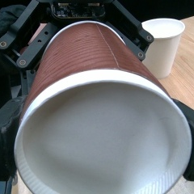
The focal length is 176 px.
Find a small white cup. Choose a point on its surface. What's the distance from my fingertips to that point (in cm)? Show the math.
Where the fingertips would meet: at (91, 107), depth ≈ 11.2 cm
Small white cup: at (166, 44), depth ≈ 28.2 cm
Ahead = object depth - fingertip depth = 28.2 - 11.2 = 17.0 cm
Right of the fingertips ≈ 13.5 cm
Down from the fingertips ≈ -9.1 cm
Total distance = √(ahead² + right² + down²) = √(17.0² + 13.5² + (-9.1)²) = 23.5 cm
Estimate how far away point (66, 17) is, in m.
0.159
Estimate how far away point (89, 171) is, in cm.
7.5
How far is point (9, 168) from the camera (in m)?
0.071
